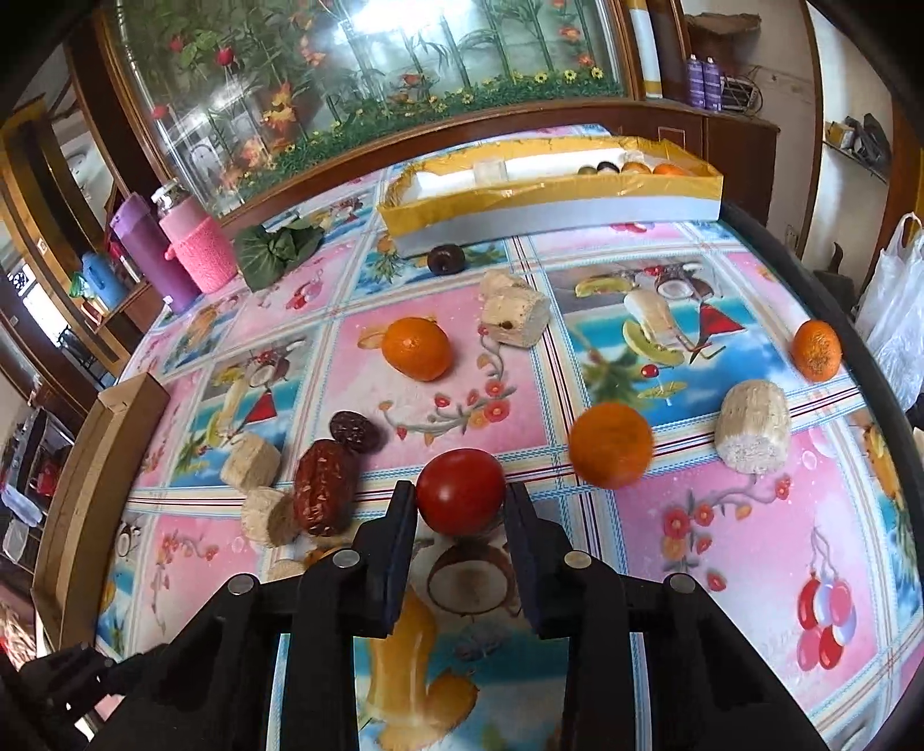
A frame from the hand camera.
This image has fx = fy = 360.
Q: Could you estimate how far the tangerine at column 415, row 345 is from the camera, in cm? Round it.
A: 17 centimetres
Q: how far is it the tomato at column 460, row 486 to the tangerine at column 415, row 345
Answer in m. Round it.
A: 0.08 metres
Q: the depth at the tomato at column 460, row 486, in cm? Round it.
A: 11 centimetres
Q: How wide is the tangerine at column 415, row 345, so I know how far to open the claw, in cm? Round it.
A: 4 centimetres
